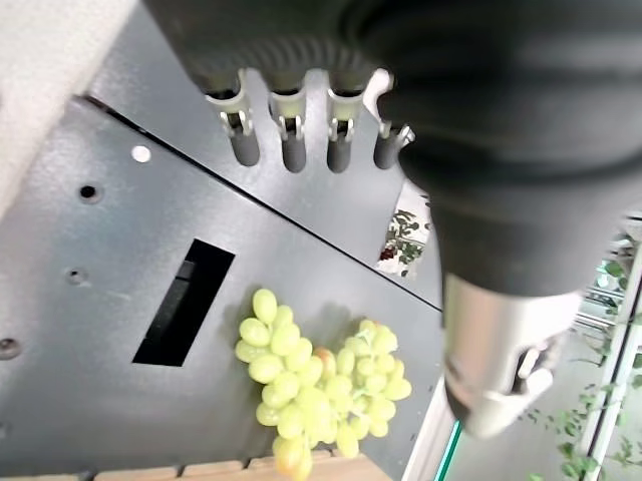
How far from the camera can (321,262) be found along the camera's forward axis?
1.046 feet

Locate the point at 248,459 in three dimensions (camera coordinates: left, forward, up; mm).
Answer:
(74, 295, -188)

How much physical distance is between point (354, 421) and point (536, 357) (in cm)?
28.5

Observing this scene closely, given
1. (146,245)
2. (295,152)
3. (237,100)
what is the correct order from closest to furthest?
1. (237,100)
2. (295,152)
3. (146,245)

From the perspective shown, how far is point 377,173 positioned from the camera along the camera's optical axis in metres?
0.358

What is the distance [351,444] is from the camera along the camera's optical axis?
0.981 ft

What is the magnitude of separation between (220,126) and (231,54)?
0.538 feet

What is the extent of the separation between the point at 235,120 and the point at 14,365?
0.589 feet

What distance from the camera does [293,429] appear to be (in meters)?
0.249

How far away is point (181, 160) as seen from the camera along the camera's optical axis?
20.9 cm

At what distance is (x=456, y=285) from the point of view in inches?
2.82

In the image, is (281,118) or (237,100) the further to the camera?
(281,118)

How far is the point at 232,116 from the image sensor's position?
12.1 cm

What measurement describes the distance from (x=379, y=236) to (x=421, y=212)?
0.098 meters

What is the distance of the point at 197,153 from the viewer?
0.696 ft

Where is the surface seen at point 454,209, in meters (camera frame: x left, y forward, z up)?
(-0.024, 0.060, 0.009)

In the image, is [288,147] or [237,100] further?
[288,147]

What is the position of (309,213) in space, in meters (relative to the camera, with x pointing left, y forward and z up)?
(0.017, 0.296, 0.043)

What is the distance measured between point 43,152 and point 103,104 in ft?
0.131

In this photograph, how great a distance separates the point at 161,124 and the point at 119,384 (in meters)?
0.169

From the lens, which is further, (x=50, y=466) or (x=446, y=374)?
(x=50, y=466)

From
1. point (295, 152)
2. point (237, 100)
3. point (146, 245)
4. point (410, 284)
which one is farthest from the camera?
point (410, 284)

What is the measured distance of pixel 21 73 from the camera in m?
0.152
